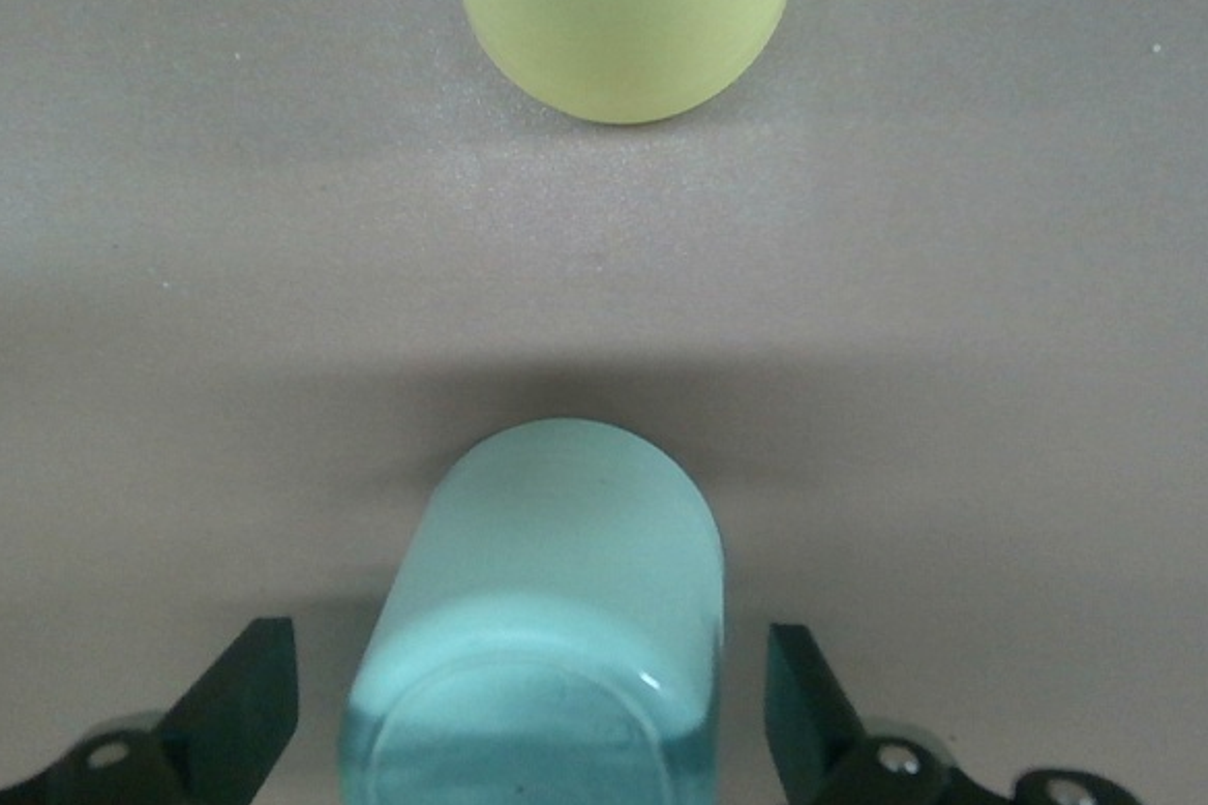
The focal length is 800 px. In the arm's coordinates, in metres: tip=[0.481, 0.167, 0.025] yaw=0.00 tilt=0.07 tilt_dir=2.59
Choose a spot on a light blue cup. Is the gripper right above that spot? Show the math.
Light blue cup: pixel (534, 696)
Spot straight below the gripper: (539, 644)
Gap right in the image: about 0.005 m
Gap up in the image: about 0.016 m, after correcting for the viewing angle (in raw pixels, the point is below the landing spot)
Image right, in the arm's axes = (cos(yaw), sin(yaw)) = (cos(0.00), sin(0.00)) = (1.000, 0.000)
Image up, in the arm's axes = (-sin(yaw), cos(yaw)) = (0.000, 1.000)
Move = gap right * image right + gap up * image up = 0.005 * (1.000, 0.000) + 0.016 * (0.000, 1.000) = (0.005, 0.016) m
Target = tip + move = (0.481, 0.167) + (0.005, 0.016) = (0.486, 0.183) m
Length of the move = sqrt(0.005^2 + 0.016^2) = 0.017 m
Lined up (within 0.02 m)? 0.017 < 0.02, so yes
